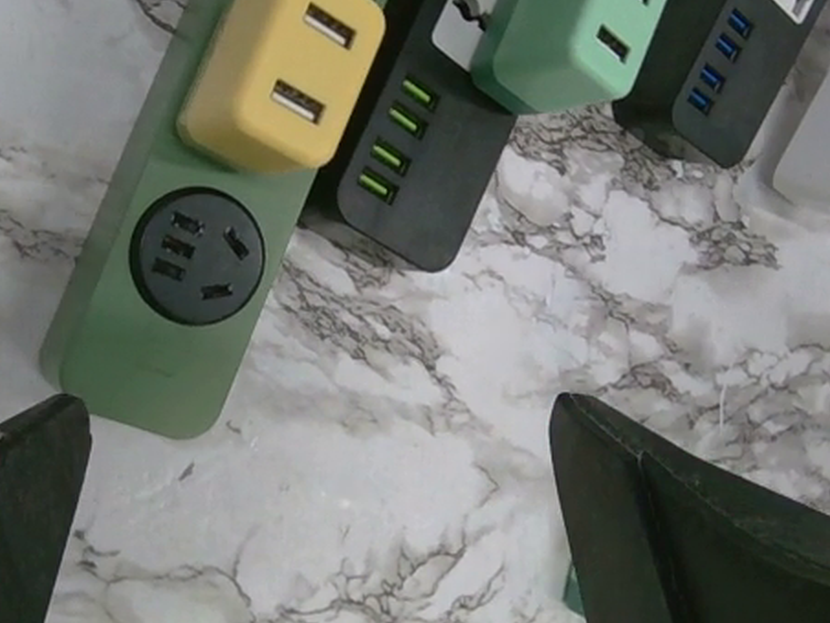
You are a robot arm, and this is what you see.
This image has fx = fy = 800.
Sweeping across the picture rightward, which of the green socket block at <583, 2> or the round socket gets touched first?
the round socket
Which direction should a lid resting on the green socket block at <583, 2> be shifted in the image to cover the round socket instead, left or right?
left
Which of the round socket or the green socket block at <583, 2> leaves more empty space between itself and the top of the image?
the round socket
